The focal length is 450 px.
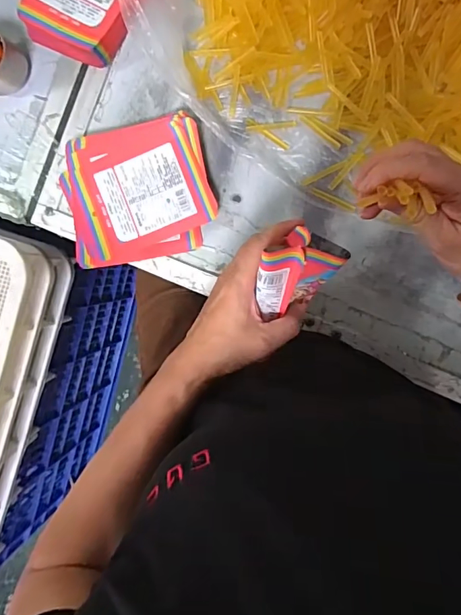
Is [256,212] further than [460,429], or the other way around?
[256,212]

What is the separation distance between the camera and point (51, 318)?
0.704 meters

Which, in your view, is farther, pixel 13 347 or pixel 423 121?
pixel 13 347

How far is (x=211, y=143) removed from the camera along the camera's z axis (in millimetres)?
487

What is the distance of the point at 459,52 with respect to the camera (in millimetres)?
422

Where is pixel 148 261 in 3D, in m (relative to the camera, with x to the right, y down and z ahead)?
(-0.095, -0.055, 0.521)

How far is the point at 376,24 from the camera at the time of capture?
43.0cm

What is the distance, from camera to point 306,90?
466mm

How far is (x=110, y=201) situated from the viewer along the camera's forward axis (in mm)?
493

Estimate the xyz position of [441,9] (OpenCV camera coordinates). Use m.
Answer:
(0.212, -0.298, 0.414)

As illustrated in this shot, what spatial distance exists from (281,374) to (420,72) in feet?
1.109

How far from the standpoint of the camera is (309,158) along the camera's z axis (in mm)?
475

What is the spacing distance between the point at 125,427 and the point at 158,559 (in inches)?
6.64

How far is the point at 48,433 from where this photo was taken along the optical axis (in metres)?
0.939

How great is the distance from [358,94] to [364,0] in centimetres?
9.1

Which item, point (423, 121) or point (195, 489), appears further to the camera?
point (423, 121)

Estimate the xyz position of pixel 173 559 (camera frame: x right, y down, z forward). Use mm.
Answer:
(-30, 131, 253)

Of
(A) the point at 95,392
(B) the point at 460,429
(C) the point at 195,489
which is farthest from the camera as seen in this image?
(A) the point at 95,392

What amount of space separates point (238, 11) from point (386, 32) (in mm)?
157

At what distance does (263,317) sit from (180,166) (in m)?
0.199

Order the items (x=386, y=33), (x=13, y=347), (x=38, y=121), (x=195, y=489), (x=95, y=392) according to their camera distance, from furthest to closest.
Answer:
(x=95, y=392), (x=13, y=347), (x=38, y=121), (x=386, y=33), (x=195, y=489)

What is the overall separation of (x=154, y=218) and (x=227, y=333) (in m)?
0.182

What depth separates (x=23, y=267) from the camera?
1.924 ft
